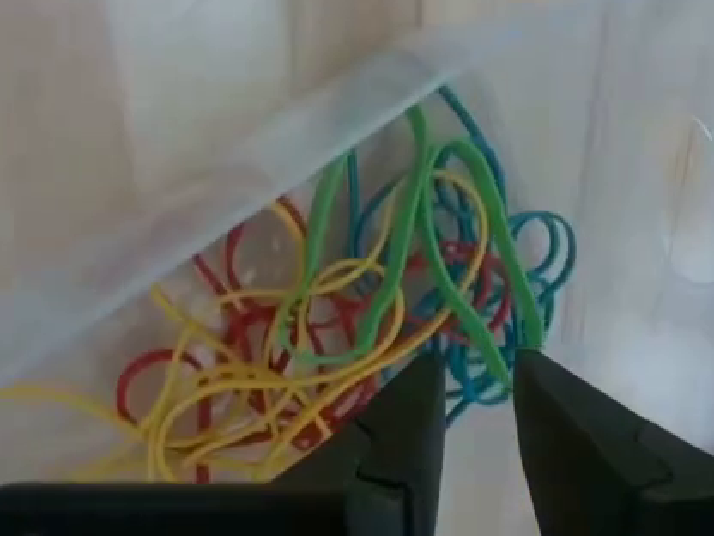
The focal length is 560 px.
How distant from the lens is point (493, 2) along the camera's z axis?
0.165 meters

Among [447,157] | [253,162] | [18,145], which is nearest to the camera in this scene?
[18,145]

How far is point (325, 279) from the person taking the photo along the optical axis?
0.161 m

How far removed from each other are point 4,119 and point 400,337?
11.5cm

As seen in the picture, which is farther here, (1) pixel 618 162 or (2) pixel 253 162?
(1) pixel 618 162

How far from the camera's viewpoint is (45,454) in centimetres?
14.4

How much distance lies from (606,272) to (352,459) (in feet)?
0.658

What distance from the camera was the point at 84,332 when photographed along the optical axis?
140 mm

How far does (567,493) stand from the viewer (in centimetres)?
7.4

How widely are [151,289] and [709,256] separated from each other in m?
0.266

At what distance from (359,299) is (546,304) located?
0.283 feet

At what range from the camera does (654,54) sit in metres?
0.206

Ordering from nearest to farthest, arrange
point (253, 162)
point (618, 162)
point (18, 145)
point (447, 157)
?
point (18, 145)
point (253, 162)
point (447, 157)
point (618, 162)

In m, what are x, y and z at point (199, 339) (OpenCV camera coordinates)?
(-0.041, 0.019, 0.152)

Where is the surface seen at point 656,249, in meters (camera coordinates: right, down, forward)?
(0.139, -0.008, 0.245)

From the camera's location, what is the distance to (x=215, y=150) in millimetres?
141

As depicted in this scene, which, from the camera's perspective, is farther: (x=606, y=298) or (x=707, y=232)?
(x=707, y=232)

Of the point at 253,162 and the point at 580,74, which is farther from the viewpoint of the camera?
the point at 580,74

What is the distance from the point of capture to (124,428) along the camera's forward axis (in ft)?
0.491

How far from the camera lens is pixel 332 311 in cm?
17.0

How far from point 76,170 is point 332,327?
7.8 cm

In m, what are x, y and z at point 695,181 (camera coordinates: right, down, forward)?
(0.159, -0.041, 0.244)

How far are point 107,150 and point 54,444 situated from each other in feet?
0.237
